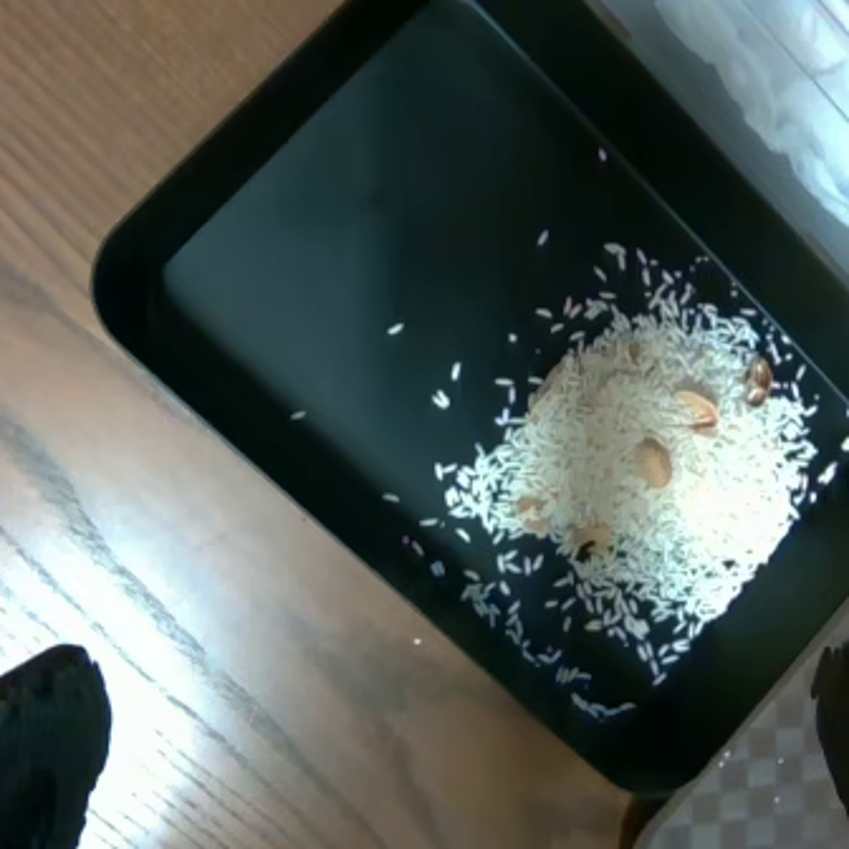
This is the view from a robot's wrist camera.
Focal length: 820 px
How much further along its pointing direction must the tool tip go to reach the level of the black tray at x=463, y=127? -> Roughly 25.1 centimetres.
